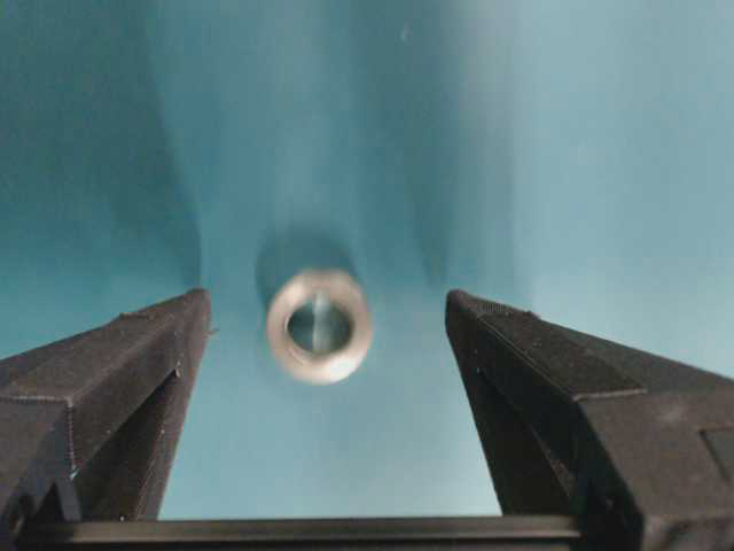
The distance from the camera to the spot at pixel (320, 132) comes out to 6.7 inches.
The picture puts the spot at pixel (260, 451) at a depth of 7.0 inches.
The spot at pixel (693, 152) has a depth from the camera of 6.9 inches.
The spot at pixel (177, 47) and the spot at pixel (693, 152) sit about 4.9 inches from each other.
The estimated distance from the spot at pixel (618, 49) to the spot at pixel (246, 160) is 3.6 inches.
